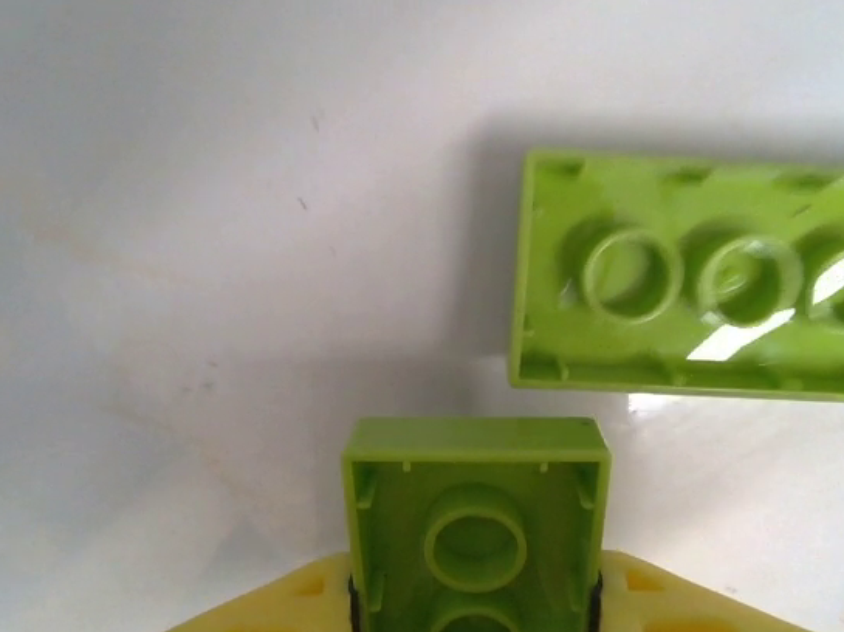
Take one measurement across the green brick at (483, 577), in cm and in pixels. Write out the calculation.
True size ≈ 3.1 cm
Endpoints: (353, 577), (596, 577)
Size in pixels = 596 − 353 = 243 px
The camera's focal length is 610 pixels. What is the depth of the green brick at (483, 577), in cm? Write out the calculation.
Depth = focal length × true size / size in pixels = 610 × 3.1 / 243 = 7.8 cm
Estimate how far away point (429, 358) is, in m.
0.098
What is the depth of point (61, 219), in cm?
9.2
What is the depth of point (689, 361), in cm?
8.9
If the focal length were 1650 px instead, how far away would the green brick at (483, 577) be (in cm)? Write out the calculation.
Depth = focal length × true size / size in pixels = 1650 × 3.1 / 243 = 21.0 cm
